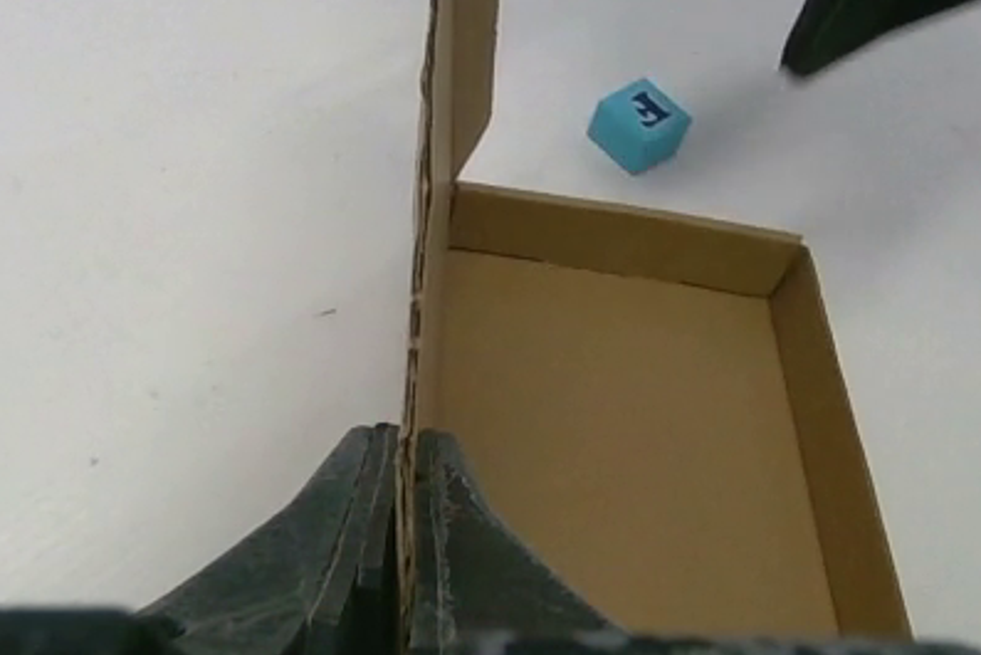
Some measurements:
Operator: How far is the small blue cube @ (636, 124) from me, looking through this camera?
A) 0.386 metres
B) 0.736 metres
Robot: A
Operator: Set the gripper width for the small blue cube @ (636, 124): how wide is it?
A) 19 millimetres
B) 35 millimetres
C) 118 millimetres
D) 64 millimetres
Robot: B
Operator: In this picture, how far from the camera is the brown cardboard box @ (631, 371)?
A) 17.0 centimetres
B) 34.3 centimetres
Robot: B
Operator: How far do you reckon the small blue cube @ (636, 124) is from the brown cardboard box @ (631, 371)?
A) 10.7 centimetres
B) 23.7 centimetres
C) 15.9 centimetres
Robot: A
